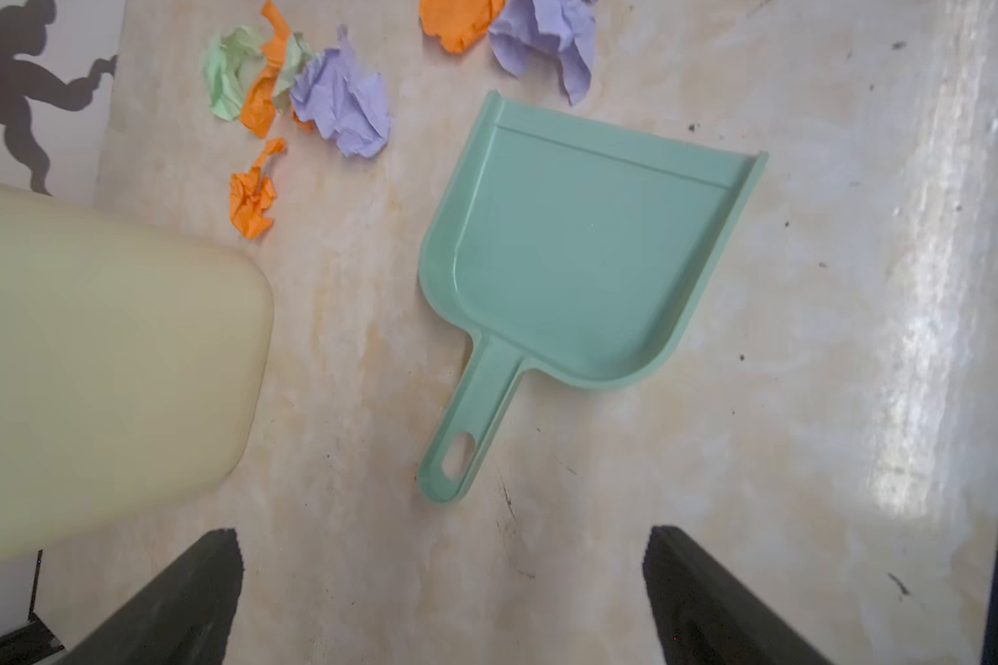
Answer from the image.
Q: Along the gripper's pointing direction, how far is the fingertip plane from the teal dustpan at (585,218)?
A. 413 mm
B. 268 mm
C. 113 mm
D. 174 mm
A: D
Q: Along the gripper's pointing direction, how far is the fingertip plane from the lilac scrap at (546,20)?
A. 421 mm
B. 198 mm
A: B
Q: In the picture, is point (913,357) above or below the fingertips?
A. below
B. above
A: B
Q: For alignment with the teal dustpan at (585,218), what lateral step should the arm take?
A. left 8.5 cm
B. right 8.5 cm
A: B
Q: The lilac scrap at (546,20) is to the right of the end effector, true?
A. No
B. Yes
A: B
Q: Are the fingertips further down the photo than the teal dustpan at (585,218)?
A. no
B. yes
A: B
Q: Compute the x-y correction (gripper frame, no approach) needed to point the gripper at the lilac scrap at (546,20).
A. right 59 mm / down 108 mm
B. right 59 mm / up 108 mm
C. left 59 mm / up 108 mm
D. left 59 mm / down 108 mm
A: B
